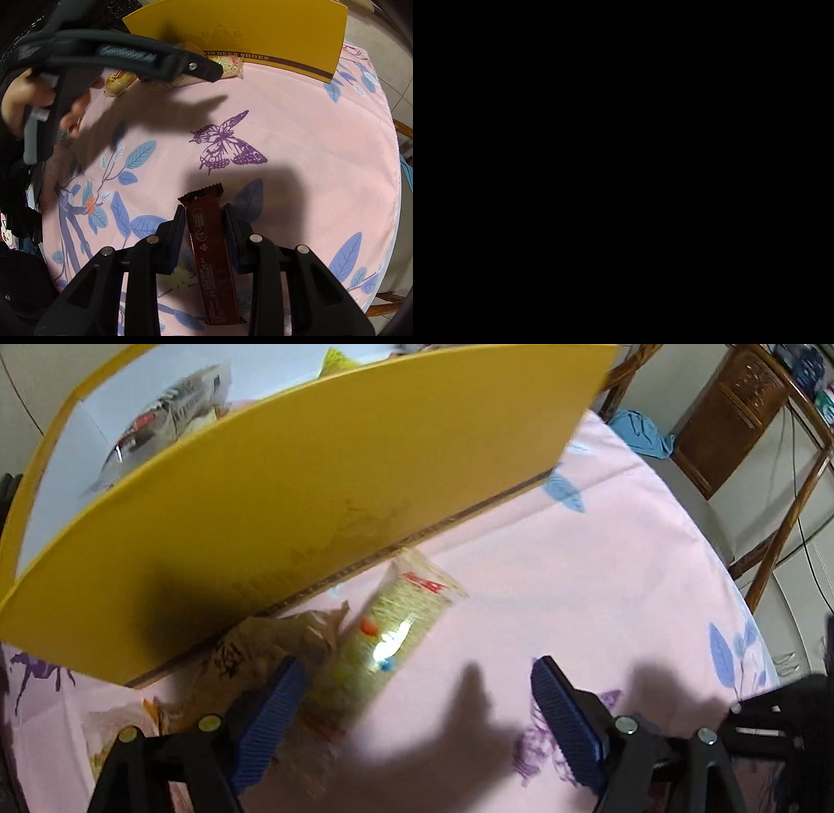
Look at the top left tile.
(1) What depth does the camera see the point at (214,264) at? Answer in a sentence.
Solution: The camera is separated from the point at (214,264) by 3.9 in.
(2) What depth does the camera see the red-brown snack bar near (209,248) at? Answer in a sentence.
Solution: The camera is separated from the red-brown snack bar near (209,248) by 4.1 in.
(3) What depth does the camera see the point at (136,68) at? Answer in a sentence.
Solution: The camera is separated from the point at (136,68) by 2.6 in.
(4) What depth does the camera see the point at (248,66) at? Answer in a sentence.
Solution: The camera is separated from the point at (248,66) by 7.1 in.
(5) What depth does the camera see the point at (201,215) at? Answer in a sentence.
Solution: The camera is separated from the point at (201,215) by 4.5 in.
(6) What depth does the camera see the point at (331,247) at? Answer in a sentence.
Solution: The camera is separated from the point at (331,247) by 3.5 in.
